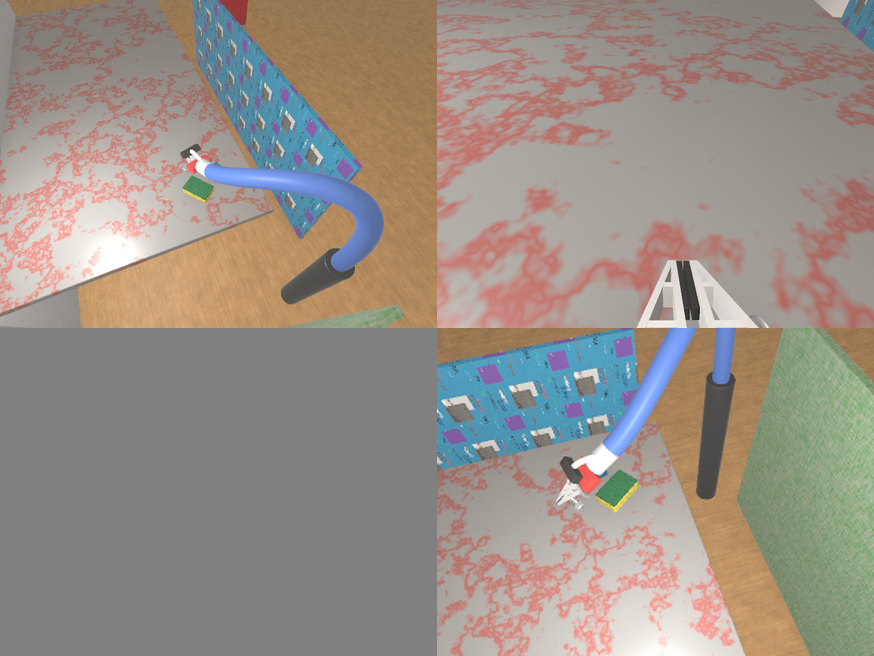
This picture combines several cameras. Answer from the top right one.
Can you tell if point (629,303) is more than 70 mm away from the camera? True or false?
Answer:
true
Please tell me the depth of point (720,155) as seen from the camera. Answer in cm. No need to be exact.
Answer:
Measured from the camera, point (720,155) is 18 cm away.
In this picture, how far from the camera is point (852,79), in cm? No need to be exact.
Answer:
The camera sees point (852,79) at a depth of 29 cm.
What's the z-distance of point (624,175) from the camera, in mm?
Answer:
In camera coordinates, point (624,175) has a depth of 166 mm.
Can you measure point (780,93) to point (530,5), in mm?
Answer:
In the real scene, point (780,93) and point (530,5) are separated by 595 mm, point to point.
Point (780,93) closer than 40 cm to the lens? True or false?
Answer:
true
